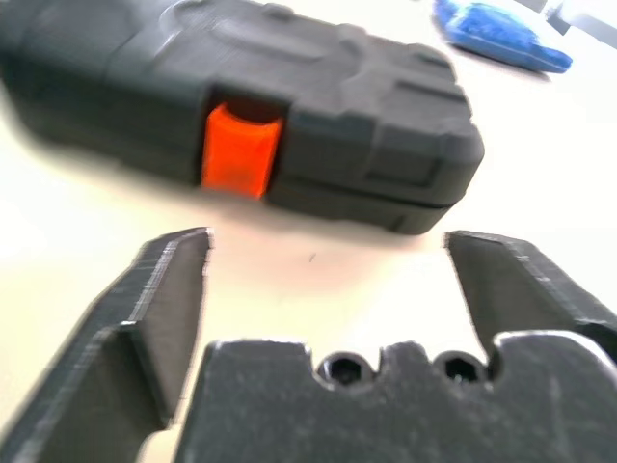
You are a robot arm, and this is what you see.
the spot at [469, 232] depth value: 95 mm.
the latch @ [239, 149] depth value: 157 mm.
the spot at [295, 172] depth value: 168 mm.
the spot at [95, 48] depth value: 154 mm.
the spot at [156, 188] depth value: 188 mm.
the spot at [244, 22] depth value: 208 mm.
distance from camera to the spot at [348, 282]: 179 mm.
